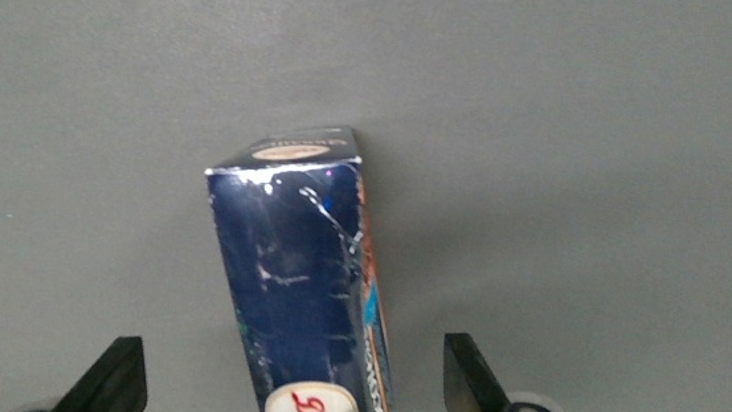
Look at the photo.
Determine the vertical component, in the gripper camera image, of the cookie box at pixel (x=306, y=310)'s offset from the gripper's pointing line.
Up: 0.019 meters.
how far sideways is the cookie box at pixel (x=306, y=310) from the tool tip
Right: 0.006 meters.
